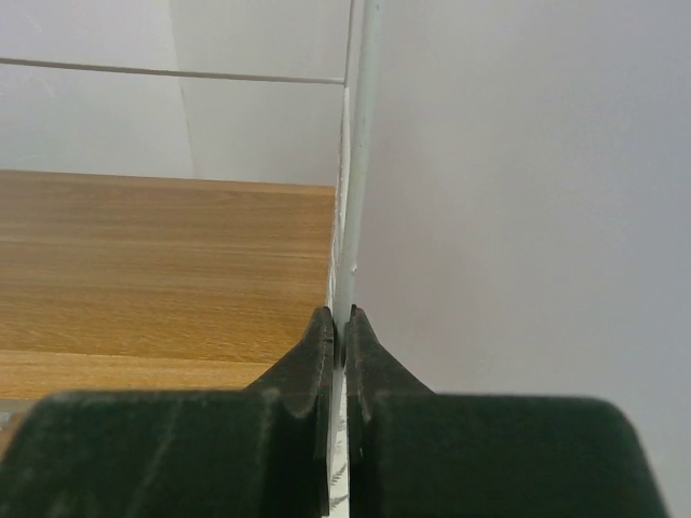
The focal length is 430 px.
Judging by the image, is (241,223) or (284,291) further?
(241,223)

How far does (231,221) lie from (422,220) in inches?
6.38

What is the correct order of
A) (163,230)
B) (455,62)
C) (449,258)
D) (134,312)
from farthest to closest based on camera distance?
(449,258) → (455,62) → (163,230) → (134,312)

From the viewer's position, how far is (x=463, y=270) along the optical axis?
0.328 m

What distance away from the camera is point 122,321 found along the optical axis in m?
0.181

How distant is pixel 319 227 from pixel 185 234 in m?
0.069

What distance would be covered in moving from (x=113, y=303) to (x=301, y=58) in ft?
0.976

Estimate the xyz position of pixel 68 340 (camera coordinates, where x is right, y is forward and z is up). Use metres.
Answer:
(-0.115, 0.174, -0.032)

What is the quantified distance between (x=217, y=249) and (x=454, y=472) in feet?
0.644

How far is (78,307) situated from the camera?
0.186m

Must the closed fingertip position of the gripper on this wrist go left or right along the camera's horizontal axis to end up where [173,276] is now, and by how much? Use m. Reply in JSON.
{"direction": "left", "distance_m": 0.080}

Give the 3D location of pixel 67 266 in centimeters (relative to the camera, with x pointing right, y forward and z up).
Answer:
(-13.4, 20.3, -0.1)

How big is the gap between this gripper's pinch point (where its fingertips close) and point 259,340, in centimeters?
4.4

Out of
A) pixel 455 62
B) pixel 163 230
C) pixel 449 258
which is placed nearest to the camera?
pixel 163 230

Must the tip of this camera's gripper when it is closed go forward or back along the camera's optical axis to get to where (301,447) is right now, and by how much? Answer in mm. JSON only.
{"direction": "back", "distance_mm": 103}

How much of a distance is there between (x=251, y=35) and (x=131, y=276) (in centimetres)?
33.2

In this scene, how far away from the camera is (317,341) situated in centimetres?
10.9

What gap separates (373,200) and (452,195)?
0.244 feet

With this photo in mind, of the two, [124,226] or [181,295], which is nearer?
[181,295]

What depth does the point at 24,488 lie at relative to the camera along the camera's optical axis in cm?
3.0

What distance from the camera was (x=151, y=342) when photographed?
6.81 inches

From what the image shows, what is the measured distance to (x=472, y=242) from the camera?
31.4 centimetres

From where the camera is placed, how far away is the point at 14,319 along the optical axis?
181 mm

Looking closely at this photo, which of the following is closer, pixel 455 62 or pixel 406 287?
pixel 455 62

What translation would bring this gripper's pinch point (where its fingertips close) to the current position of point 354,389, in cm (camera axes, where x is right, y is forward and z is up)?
(0.3, -7.0, -0.4)

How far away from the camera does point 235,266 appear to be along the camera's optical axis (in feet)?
0.673

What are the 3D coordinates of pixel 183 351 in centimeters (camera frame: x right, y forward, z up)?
(-6.5, 17.0, -3.5)
